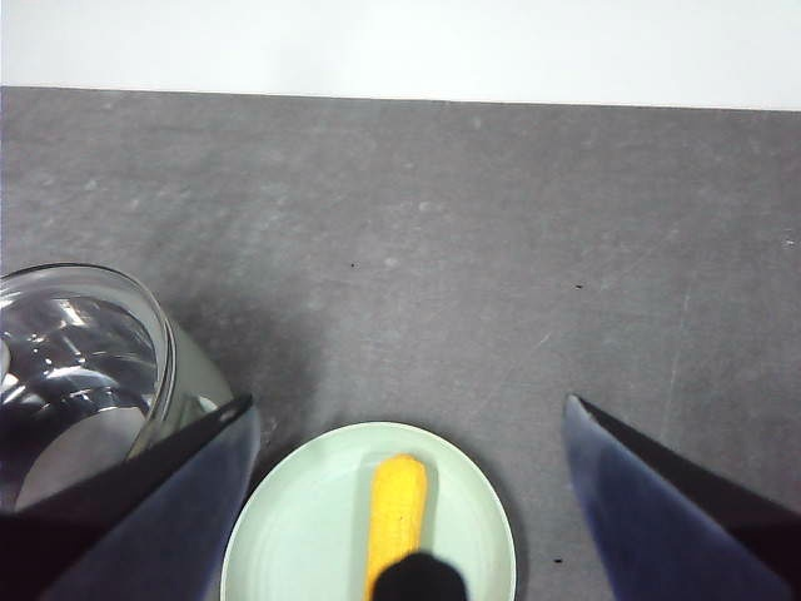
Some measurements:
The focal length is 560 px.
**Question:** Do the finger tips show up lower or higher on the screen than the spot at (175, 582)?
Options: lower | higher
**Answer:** higher

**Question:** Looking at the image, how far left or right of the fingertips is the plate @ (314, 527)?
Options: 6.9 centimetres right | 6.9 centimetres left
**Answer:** 6.9 centimetres left

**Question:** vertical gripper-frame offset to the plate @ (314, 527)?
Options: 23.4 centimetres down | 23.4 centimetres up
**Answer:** 23.4 centimetres down

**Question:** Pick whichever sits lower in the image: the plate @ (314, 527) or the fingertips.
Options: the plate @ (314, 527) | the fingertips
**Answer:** the plate @ (314, 527)

